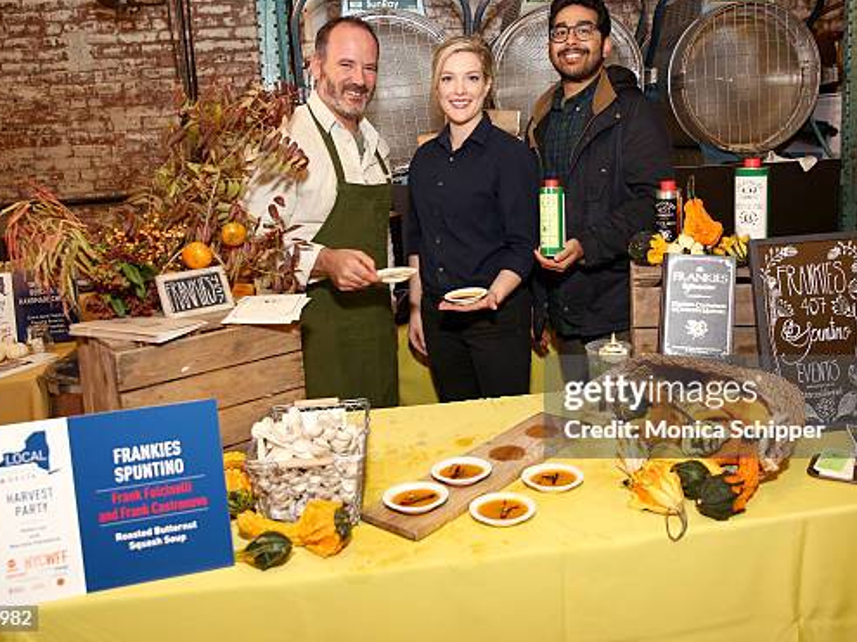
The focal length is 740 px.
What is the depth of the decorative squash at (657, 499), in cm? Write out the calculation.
Edges: (641, 464), (681, 539)
Actual size ≈ 15.7 cm
Size in pixels = √((681 - 641)² + (539 - 464)²) = 85 px
Distance = focal length × actual size / size in pixels = 740 × 15.7 / 85 = 136.7 cm
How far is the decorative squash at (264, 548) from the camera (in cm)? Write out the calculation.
Edges: (242, 551), (292, 550)
Actual size ≈ 8.7 cm
Size in pixels = √((292 - 242)² + (551 - 550)²) = 50 px
Distance = focal length × actual size / size in pixels = 740 × 8.7 / 50 = 128.8 cm
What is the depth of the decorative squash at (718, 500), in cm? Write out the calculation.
Edges: (718, 474), (717, 520)
Actual size ≈ 8.4 cm
Size in pixels = √((718 - 717)² + (520 - 474)²) = 46 px
Distance = focal length × actual size / size in pixels = 740 × 8.4 / 46 = 135.1 cm
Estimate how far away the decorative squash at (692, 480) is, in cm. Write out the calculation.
Edges: (677, 462), (694, 500)
Actual size ≈ 7.8 cm
Size in pixels = √((694 - 677)² + (500 - 462)²) = 42 px
Distance = focal length × actual size / size in pixels = 740 × 7.8 / 42 = 137.4 cm
